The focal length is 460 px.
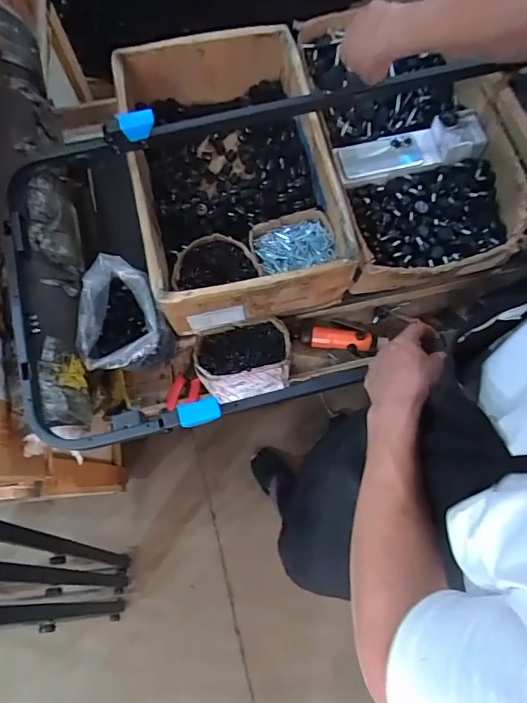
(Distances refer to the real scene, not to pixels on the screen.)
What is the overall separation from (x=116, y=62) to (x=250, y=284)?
1.816ft

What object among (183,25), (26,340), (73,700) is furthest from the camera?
(183,25)

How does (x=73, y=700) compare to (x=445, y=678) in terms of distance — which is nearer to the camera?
(x=445, y=678)

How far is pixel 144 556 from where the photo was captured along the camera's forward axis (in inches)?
56.19

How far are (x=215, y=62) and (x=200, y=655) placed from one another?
1552mm

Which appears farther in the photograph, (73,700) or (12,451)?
(73,700)

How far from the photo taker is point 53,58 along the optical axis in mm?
1406

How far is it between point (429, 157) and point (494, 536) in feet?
2.717

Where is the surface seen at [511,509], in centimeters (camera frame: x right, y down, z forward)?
(14.4, 9.2, 26.8)

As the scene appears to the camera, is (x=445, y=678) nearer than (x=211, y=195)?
Yes

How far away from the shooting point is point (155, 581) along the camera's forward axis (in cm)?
142.0

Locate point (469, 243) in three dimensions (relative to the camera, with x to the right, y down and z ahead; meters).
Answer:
(0.382, -0.201, 0.856)

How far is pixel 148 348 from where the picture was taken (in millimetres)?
777

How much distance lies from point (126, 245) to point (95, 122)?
0.303 metres

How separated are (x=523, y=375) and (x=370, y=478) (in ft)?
0.591

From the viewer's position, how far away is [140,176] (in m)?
0.863

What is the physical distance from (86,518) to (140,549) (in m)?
0.202

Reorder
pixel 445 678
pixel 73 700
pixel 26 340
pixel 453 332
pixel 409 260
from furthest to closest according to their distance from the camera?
pixel 73 700 > pixel 453 332 > pixel 409 260 > pixel 26 340 > pixel 445 678

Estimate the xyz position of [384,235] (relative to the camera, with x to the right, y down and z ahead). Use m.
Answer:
(0.231, -0.222, 0.884)

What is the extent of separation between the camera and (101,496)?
1379 millimetres

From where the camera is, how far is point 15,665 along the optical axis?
1288 millimetres

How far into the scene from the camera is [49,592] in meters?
0.940

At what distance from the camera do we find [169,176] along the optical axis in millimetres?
977
